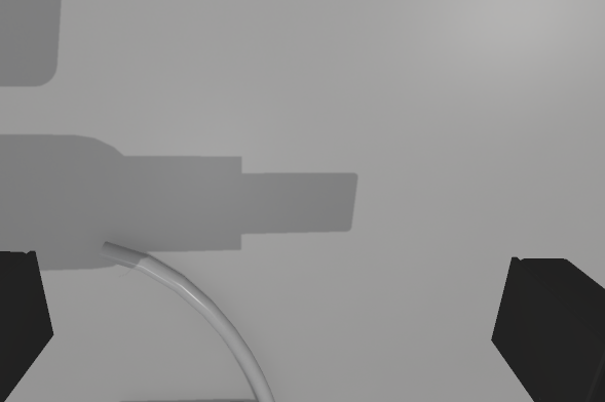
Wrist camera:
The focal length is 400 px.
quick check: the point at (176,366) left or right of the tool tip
Left

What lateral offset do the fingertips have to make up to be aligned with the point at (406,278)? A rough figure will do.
Right: 51 millimetres

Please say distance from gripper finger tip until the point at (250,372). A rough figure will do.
~91 millimetres

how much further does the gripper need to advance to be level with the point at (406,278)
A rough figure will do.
~57 millimetres

